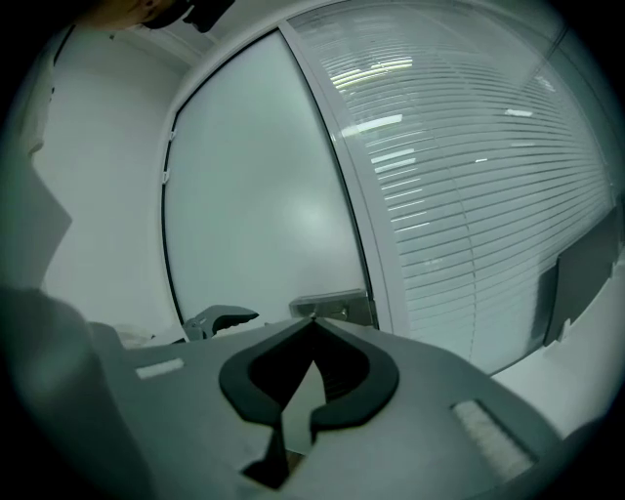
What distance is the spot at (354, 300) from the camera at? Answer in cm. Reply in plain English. 25.1 centimeters or so.
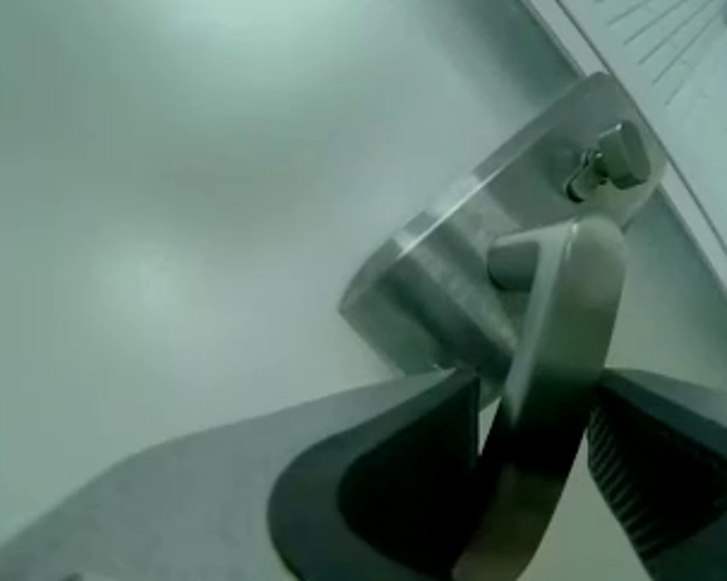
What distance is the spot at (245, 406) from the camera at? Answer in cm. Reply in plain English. 15.5 centimeters or so.
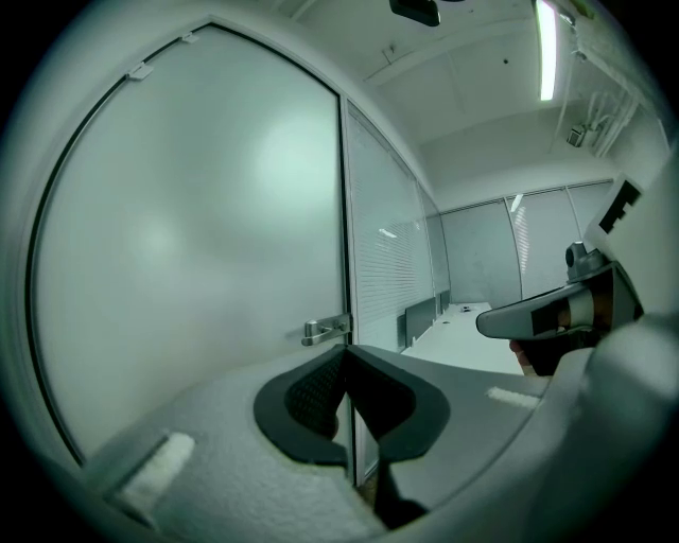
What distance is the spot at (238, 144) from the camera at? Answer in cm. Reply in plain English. 32.0 centimeters or so.
